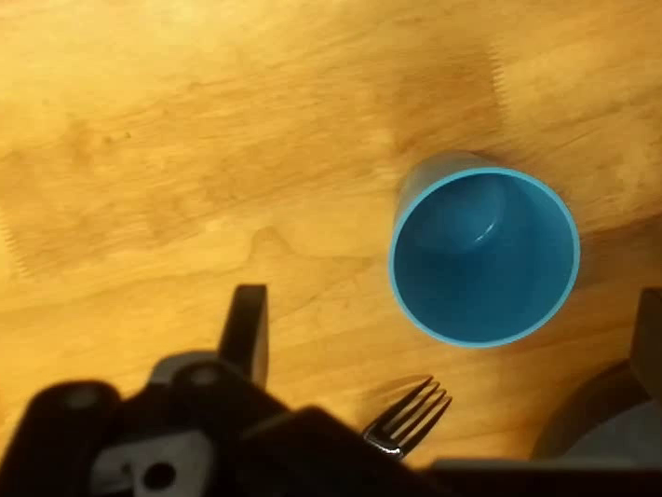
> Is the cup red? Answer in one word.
Blue
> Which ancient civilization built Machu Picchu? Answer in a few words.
The Inca civilization
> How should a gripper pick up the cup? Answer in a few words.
Gently, by its sides or rim
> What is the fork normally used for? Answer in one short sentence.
It is used for picking up and eating food.
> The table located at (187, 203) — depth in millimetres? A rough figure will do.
362mm
